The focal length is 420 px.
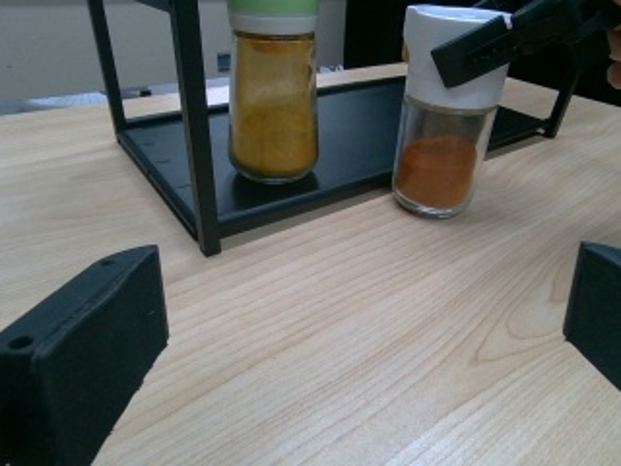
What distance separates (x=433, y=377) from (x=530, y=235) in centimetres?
15.5

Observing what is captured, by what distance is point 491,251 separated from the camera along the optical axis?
0.28 m

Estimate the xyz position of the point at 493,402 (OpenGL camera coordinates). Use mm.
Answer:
(82, -76, -185)

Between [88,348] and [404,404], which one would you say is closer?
[88,348]

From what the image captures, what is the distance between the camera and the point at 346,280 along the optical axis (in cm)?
25.1

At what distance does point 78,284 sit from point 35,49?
162.2 centimetres

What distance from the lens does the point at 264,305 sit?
23.1 centimetres

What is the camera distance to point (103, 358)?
0.07m

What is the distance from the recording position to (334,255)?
270 mm

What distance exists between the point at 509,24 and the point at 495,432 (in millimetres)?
206

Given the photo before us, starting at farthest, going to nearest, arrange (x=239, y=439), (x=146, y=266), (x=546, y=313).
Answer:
1. (x=546, y=313)
2. (x=239, y=439)
3. (x=146, y=266)

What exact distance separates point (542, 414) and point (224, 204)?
0.731ft

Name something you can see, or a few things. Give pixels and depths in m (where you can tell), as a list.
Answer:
- white flip lid (455,94): 0.250 m
- green lid (274,6)

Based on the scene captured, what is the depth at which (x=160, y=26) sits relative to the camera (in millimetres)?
1496

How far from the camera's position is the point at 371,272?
0.26 metres

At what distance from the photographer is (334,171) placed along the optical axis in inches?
13.42

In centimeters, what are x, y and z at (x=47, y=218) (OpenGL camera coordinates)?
(-18.2, 1.0, -29.5)

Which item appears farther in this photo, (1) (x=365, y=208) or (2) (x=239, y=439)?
(1) (x=365, y=208)
